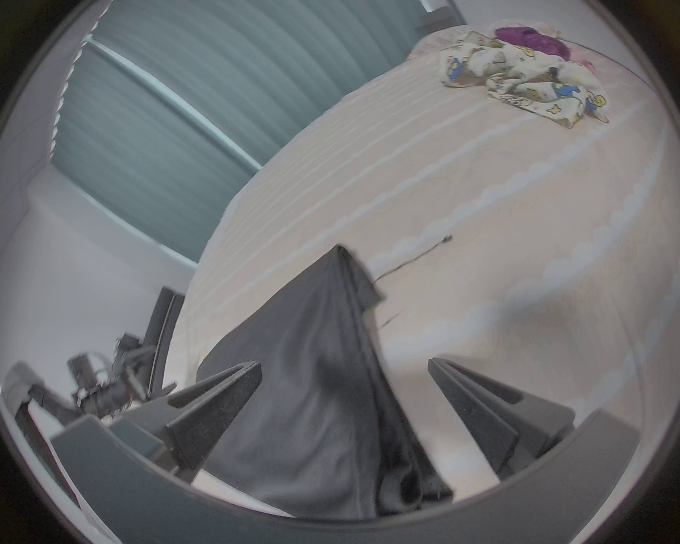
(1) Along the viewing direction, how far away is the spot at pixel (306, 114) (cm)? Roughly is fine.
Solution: around 102 cm
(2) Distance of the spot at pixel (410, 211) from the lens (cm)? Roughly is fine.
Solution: around 16 cm
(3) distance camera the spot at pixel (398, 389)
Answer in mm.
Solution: around 100 mm
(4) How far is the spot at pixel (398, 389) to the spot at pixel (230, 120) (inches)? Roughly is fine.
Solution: around 64 in
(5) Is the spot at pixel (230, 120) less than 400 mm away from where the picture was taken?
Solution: no
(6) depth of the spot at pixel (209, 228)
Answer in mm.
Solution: around 1624 mm
